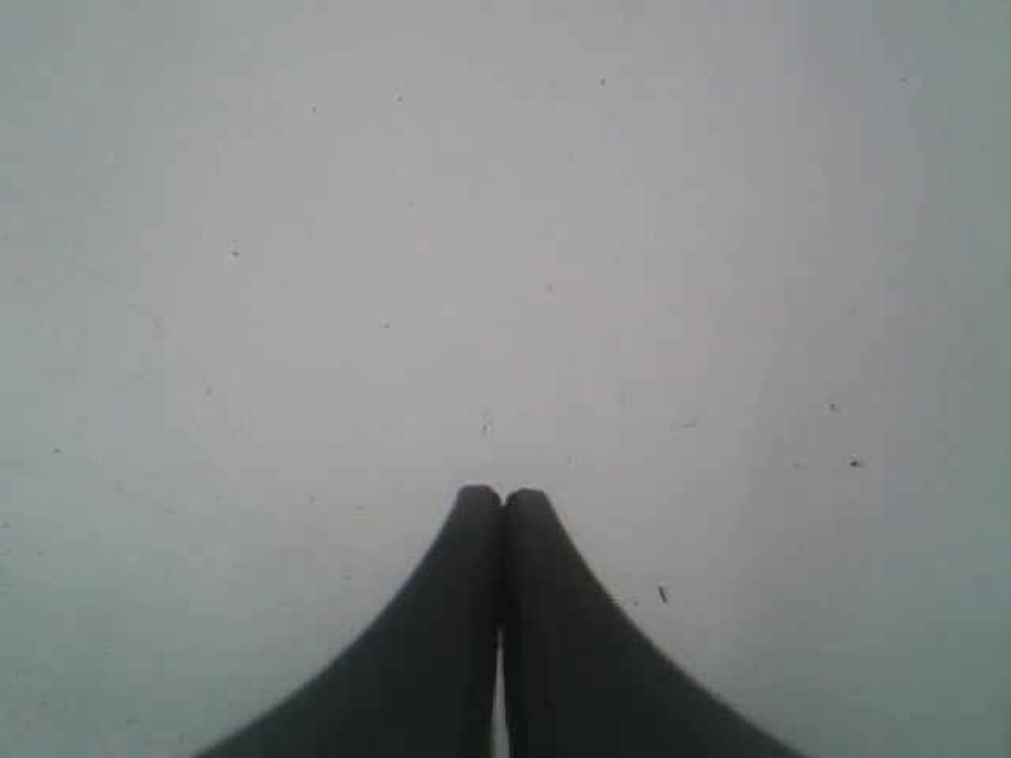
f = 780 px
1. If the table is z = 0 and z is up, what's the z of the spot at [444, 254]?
Approximately 0.000 metres
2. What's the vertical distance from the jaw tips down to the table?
Approximately 0.128 metres
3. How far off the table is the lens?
Approximately 0.252 metres
